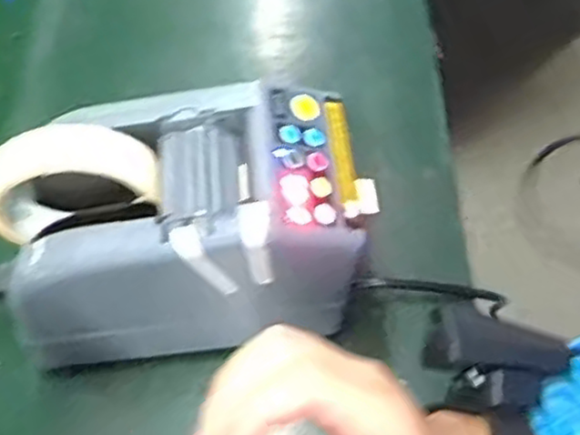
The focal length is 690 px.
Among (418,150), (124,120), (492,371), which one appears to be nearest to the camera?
(492,371)

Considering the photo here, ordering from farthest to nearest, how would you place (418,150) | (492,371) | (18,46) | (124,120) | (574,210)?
(574,210)
(18,46)
(418,150)
(124,120)
(492,371)

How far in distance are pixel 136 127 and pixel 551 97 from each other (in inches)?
42.98

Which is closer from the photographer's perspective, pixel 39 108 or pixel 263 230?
pixel 263 230

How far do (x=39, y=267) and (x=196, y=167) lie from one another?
0.099 meters

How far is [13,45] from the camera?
2.029 ft

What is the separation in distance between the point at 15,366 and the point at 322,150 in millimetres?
253

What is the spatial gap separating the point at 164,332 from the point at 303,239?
0.129m

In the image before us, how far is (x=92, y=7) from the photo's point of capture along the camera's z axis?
64.9cm

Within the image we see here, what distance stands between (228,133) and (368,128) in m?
0.187

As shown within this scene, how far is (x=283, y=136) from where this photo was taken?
384 mm

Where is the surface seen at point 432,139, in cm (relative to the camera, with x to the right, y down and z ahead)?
(11.2, -6.2, 54.3)

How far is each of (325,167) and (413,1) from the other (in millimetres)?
289

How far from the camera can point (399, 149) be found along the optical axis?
0.545 m

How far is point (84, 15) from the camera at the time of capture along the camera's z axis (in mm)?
643

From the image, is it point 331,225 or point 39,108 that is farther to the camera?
point 39,108

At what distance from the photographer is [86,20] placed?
64.0cm

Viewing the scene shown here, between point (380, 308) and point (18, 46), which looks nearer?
point (380, 308)

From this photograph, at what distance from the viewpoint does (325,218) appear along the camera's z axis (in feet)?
1.192

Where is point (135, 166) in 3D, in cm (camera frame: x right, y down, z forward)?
(-8.2, -2.7, 37.3)

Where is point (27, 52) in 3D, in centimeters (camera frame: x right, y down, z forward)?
(-22.7, -14.3, 61.4)

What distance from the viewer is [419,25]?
1.949ft

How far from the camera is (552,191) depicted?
4.316ft
